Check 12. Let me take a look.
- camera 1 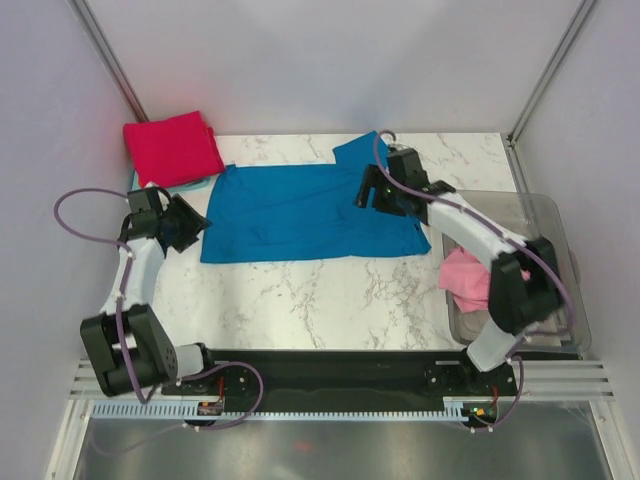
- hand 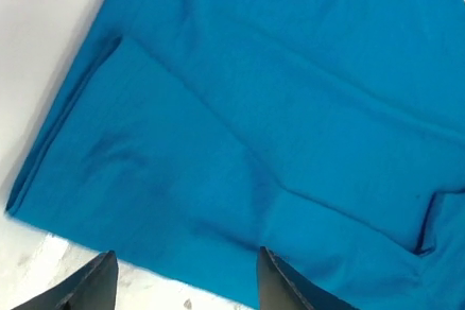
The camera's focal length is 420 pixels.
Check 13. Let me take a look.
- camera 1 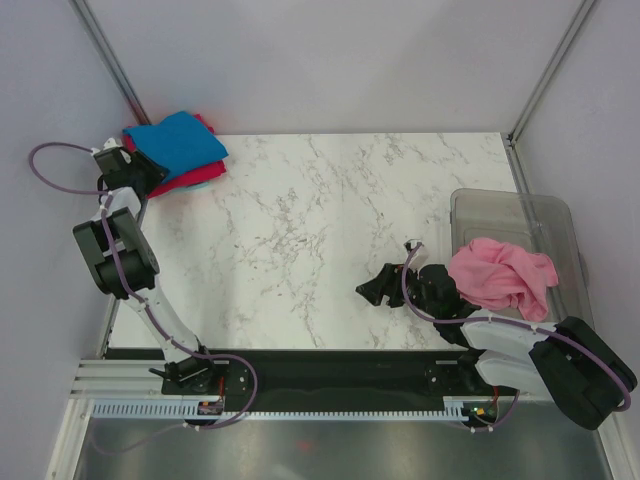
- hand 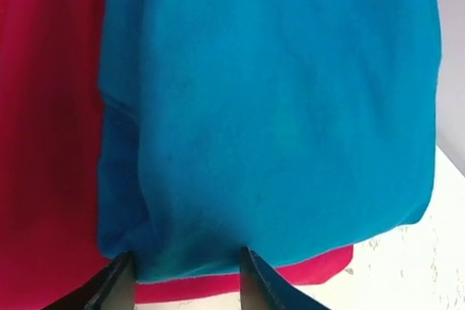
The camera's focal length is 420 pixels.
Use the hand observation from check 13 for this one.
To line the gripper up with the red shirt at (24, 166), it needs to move 56 millimeters to the left.
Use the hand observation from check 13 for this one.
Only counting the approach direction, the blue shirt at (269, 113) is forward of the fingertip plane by 39 millimeters.
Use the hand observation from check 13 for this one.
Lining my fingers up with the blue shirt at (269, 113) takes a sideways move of 30 millimeters to the right.
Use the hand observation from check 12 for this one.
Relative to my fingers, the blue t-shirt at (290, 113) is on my right.
